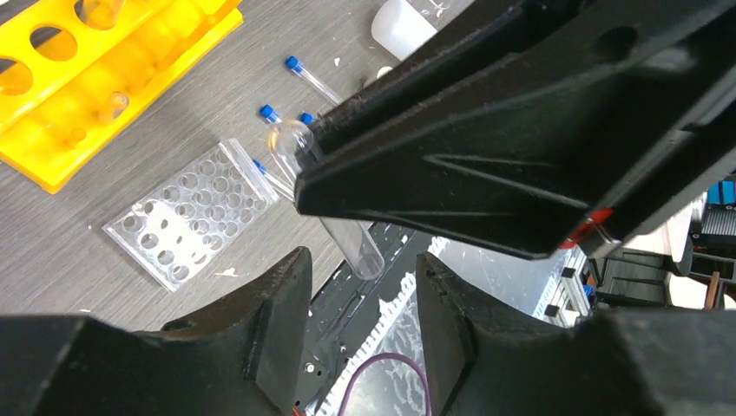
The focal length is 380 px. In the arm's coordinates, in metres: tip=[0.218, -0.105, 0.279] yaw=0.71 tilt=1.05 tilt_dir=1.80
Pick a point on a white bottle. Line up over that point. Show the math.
White bottle: pixel (402, 30)
Spot straight below the gripper: (191, 229)
Offset right in the image ≈ 0.239 m
Offset up in the image ≈ 0.248 m
Image right, in the arm's axes = (cos(yaw), sin(yaw)) = (cos(0.71), sin(0.71)) = (0.758, 0.652)
Image up, in the arm's axes = (-sin(yaw), cos(yaw)) = (-0.652, 0.758)
Move = offset right × image right + offset up × image up = 0.239 × (0.758, 0.652) + 0.248 × (-0.652, 0.758) = (0.019, 0.344) m
New position = tip + move = (0.218, -0.105) + (0.019, 0.344) = (0.237, 0.239) m
Distance to move = √(0.019² + 0.344²) = 0.345 m
Lined up before moving (within 0.02 m)? 0.345 ≥ 0.02, so no
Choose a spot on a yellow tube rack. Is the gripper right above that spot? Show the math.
Yellow tube rack: pixel (82, 60)
Spot straight below the gripper: (191, 229)
Offset right in the image ≈ -0.086 m
Offset up in the image ≈ 0.112 m
Image right, in the arm's axes = (cos(yaw), sin(yaw)) = (cos(0.71), sin(0.71)) = (0.758, 0.652)
Image up, in the arm's axes = (-sin(yaw), cos(yaw)) = (-0.652, 0.758)
Move = offset right × image right + offset up × image up = -0.086 × (0.758, 0.652) + 0.112 × (-0.652, 0.758) = (-0.138, 0.029) m
New position = tip + move = (0.218, -0.105) + (-0.138, 0.029) = (0.080, -0.076) m
Distance to move = √((-0.138)² + 0.029²) = 0.141 m
Lined up (within 0.02 m)? 0.141 ≥ 0.02, so no
